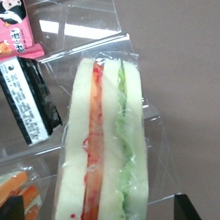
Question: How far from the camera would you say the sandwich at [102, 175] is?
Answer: 140 millimetres

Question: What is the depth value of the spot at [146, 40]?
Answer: 348 millimetres

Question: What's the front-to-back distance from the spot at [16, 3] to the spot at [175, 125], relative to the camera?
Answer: 85 millimetres

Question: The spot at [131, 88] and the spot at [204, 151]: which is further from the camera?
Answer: the spot at [204, 151]

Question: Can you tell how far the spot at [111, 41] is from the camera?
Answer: 347 millimetres

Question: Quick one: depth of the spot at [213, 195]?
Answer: 377 millimetres

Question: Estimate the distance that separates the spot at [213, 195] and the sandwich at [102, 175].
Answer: 300 millimetres

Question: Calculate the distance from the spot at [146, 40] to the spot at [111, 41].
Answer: 48 millimetres

